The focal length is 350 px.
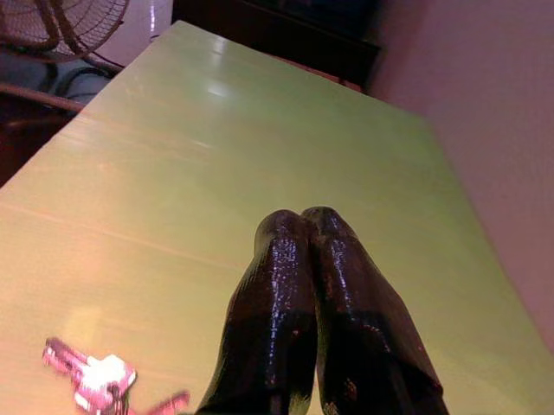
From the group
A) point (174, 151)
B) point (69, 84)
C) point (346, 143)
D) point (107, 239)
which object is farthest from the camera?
point (69, 84)

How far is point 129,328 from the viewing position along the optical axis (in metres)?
0.205

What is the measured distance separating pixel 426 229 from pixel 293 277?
363 mm

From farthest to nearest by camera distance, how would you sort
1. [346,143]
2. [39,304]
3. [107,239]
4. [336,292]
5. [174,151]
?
[346,143] → [174,151] → [107,239] → [39,304] → [336,292]

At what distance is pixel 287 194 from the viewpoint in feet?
1.135

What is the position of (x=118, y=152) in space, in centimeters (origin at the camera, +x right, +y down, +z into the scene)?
(-13.9, -4.6, 31.0)

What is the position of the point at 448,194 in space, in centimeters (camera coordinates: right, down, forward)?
(23.5, -1.4, 46.6)

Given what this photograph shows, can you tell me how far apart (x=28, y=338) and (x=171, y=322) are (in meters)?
0.073

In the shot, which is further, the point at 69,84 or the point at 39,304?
the point at 69,84

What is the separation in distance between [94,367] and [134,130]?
0.228m

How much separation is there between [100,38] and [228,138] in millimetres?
524

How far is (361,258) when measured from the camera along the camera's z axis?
0.072 meters

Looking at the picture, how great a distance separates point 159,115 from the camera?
0.373 meters

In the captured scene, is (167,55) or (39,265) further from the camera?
(167,55)

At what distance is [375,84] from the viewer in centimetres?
90.7

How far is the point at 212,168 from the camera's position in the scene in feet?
1.109

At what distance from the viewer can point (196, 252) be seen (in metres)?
0.263

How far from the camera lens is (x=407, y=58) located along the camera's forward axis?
79.8 cm

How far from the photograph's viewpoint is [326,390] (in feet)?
0.221

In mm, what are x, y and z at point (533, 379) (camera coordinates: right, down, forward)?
(212, 143, 282)

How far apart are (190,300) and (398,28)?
2.941 feet

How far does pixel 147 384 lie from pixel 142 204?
0.138 metres

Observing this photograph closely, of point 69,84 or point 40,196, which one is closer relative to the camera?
point 40,196
